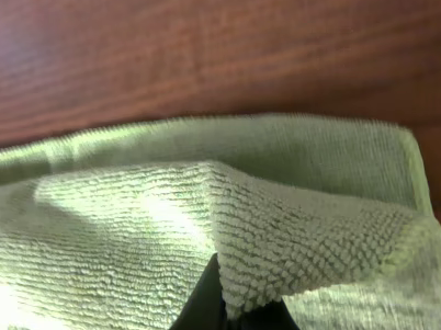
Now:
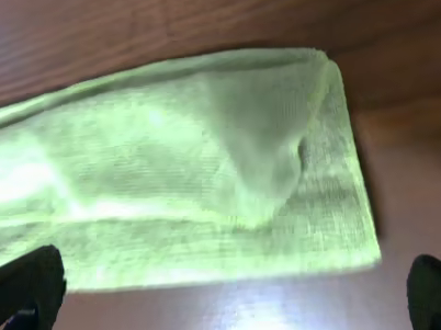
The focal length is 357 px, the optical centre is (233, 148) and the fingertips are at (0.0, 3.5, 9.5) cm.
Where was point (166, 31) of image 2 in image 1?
[195, 78]
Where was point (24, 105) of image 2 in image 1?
[26, 151]
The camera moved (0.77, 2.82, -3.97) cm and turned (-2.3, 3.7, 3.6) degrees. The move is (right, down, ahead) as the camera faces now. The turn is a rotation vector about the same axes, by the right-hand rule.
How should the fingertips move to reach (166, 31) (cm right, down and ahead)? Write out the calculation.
Match in image 1: (195, 78)
Lens distortion: small
Without the rotation = (195, 78) rotated by (2.3, -3.7, -3.6) degrees = (166, 66)
Disparity in y = 66 - 31 = 35 px
Pixels from centre = 66 - 148 = -82 px
Depth = (focal length × move down - pixels from centre × move ahead) / disparity = (357 × 2.82 - (-82) × (-3.97)) / 35 = (1006.74 - 325.54) / 35 = 681.2 / 35 = 19.5 cm
Right of the camera = (x - centre x) × depth / focal length = (166 - 233) × 19.5 / 357 = -3.7 cm
Down from the camera = (y - centre y) × depth / focal length = (31 - 148) × 19.5 / 357 = -6.4 cm
From the fingertips = (right, down, depth) - fingertips = (-3.7, -6.4, 19.5) - (0.0, 3.5, 9.5) = (-3.7, -9.9, 10.0) cm
Between the fingers? no
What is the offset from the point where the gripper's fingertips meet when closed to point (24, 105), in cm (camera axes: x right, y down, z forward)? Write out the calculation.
Match in image 1: (26, 151)
Lens distortion: small
Without the rotation = (26, 151) rotated by (2.3, -3.7, -3.6) degrees = (-6, 151)
Disparity in y = 151 - 105 = 46 px
Pixels from centre = 151 - 148 = 3 px
Depth = (focal length × move down - pixels from centre × move ahead) / disparity = (357 × 2.82 - 3 × (-3.97)) / 46 = (1006.74 - (-11.91)) / 46 = 1018.65 / 46 = 22.1 cm
Right of the camera = (x - centre x) × depth / focal length = (24 - 233) × 22.1 / 357 = -12.9 cm
Down from the camera = (y - centre y) × depth / focal length = (105 - 148) × 22.1 / 357 = -2.7 cm
From the fingertips = (right, down, depth) - fingertips = (-12.9, -2.7, 22.1) - (0.0, 3.5, 9.5) = (-12.9, -6.2, 12.6) cm
Between the fingers? no
